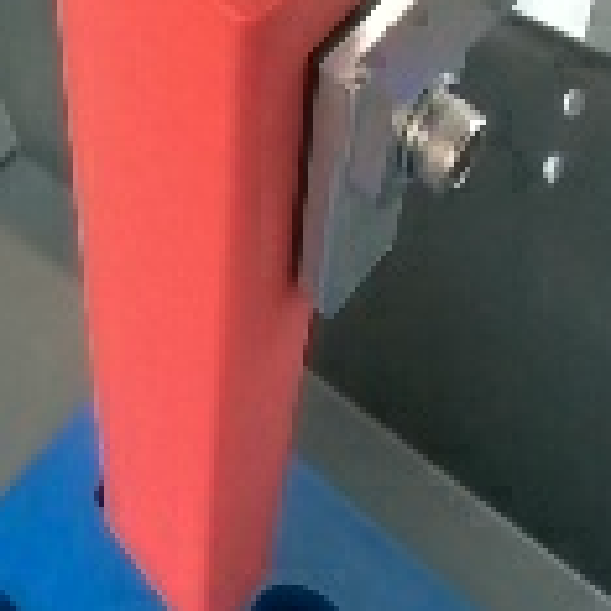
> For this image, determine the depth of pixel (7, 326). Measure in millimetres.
Its depth is about 412 millimetres.
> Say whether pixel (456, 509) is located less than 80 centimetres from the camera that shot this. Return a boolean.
true
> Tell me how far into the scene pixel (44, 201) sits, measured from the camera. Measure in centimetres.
It's about 46 centimetres away.
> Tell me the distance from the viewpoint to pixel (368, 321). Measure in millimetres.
Roughly 374 millimetres from the viewpoint.
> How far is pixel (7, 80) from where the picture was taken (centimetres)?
About 47 centimetres.
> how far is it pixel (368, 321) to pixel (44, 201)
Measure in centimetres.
Best guess: 21 centimetres.
